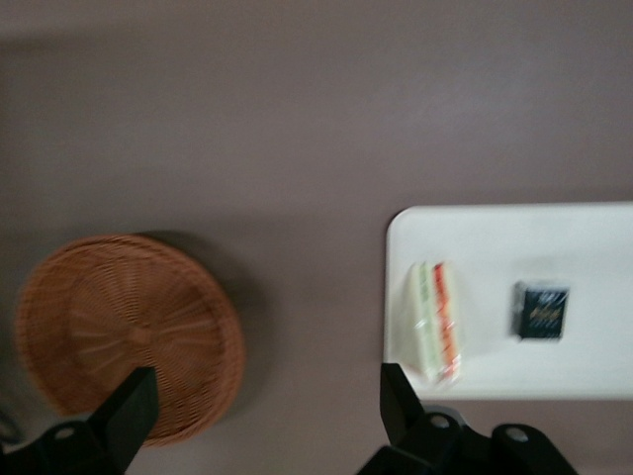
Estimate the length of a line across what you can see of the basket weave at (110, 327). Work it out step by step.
True size ≈ 29.2 cm
Edges: (22, 294), (241, 376)
Apparent size = √((241 − 22)² + (376 − 294)²) = 234 px
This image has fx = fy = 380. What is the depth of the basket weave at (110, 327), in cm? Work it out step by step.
Depth = focal length × true size ÷ apparent size = 380 × 29.2 ÷ 234 = 47.4 cm
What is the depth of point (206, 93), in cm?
46.0
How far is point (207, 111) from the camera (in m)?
0.465
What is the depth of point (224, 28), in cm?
44.3
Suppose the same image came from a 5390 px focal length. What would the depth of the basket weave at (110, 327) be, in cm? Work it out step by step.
Depth = focal length × true size ÷ apparent size = 5390 × 29.2 ÷ 234 = 672.6 cm
